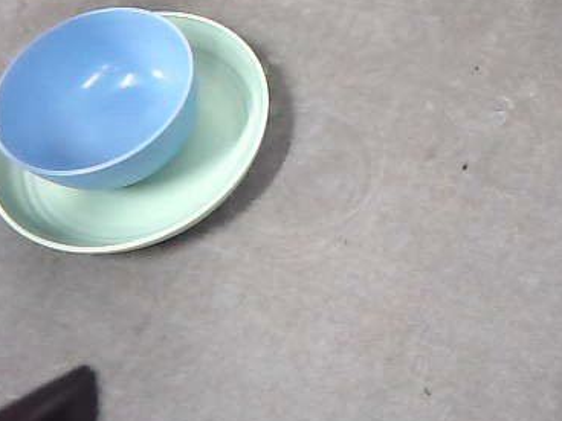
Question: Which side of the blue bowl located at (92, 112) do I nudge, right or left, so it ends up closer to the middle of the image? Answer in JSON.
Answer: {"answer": "left"}

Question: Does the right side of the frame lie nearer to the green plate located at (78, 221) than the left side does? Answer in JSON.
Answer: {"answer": "no"}

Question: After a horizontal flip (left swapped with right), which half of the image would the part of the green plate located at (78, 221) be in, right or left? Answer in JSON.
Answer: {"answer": "right"}

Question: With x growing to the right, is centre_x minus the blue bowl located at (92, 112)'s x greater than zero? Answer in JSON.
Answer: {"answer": "yes"}

